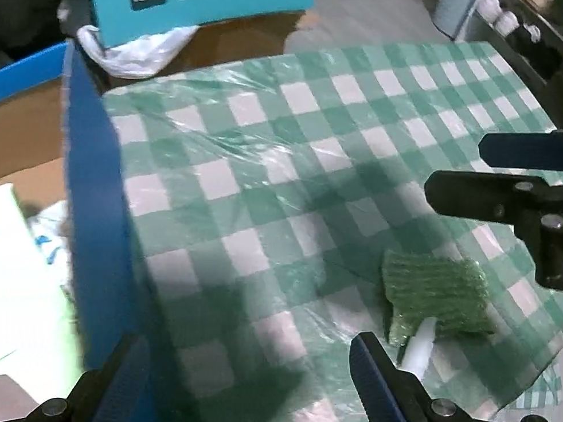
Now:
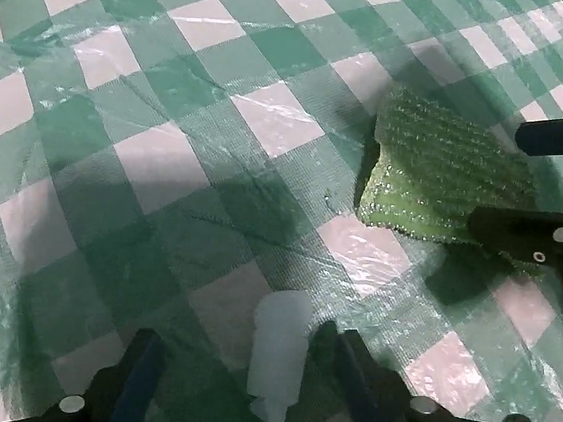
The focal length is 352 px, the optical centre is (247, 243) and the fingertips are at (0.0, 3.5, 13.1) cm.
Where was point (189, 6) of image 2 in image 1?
[321, 141]
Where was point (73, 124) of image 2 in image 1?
[264, 203]
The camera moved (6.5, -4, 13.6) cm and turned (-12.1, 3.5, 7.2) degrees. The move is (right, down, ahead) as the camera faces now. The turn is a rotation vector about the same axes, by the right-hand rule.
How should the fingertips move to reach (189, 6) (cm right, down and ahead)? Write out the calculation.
In image 1: (321, 141)
Lens distortion: too large to triangulate
Depth ~ 15.4 cm
Right of the camera ~ -3.1 cm
Down from the camera ~ -12.6 cm
Offset = (right, down, depth) - fingertips = (-3.1, -12.6, 15.4) - (0.0, 3.5, 13.1) = (-3.1, -16.1, 2.3) cm
Between the fingers? no
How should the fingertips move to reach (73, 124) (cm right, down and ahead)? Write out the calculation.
In image 1: (264, 203)
Lens distortion: too large to triangulate
Depth ~ 13.4 cm
Right of the camera ~ -7.6 cm
Down from the camera ~ -5.2 cm
Offset = (right, down, depth) - fingertips = (-7.6, -5.2, 13.4) - (0.0, 3.5, 13.1) = (-7.6, -8.7, 0.3) cm
Between the fingers? no
